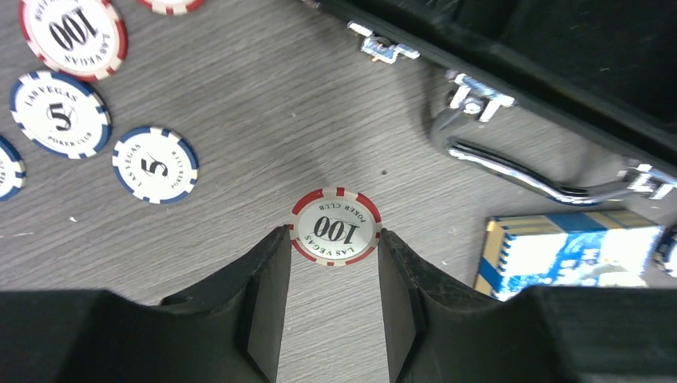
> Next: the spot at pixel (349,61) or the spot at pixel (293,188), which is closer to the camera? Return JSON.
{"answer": "spot at pixel (349,61)"}
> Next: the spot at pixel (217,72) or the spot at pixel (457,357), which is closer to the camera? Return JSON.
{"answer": "spot at pixel (457,357)"}
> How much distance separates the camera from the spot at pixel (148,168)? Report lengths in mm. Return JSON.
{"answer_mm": 170}
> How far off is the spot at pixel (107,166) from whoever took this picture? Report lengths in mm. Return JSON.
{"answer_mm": 170}
